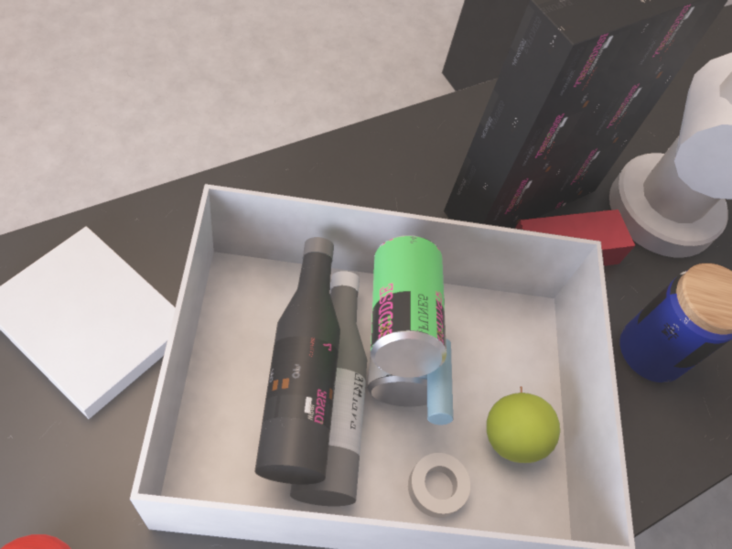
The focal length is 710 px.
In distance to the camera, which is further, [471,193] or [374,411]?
[471,193]

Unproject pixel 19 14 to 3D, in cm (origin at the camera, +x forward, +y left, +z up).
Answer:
(213.9, 103.9, 78.1)

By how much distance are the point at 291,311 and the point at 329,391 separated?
8.2cm

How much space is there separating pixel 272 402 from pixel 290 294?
0.188 metres

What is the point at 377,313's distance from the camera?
62.9 cm

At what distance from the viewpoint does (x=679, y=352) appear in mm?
723

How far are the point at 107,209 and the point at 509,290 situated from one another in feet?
1.521

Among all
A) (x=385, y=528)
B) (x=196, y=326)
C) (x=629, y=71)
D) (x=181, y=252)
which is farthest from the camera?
(x=181, y=252)

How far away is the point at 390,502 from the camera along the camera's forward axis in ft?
2.233

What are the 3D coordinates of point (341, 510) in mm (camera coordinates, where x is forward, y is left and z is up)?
(671, 23, -222)

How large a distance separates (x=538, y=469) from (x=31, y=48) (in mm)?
1977

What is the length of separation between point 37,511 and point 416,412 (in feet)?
1.197

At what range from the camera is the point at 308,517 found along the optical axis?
55.1cm

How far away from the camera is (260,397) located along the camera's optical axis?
2.343 ft

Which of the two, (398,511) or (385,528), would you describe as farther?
(398,511)

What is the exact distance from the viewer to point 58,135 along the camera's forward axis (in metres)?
1.938

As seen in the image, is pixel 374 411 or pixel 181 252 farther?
pixel 181 252

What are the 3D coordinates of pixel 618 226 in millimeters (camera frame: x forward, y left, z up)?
(839, -298, 57)

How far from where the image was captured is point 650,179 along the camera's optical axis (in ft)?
2.856

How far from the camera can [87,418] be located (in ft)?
2.240

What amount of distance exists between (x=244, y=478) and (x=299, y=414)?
0.122 meters

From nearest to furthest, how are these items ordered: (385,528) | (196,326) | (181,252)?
(385,528), (196,326), (181,252)

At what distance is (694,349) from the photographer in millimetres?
711
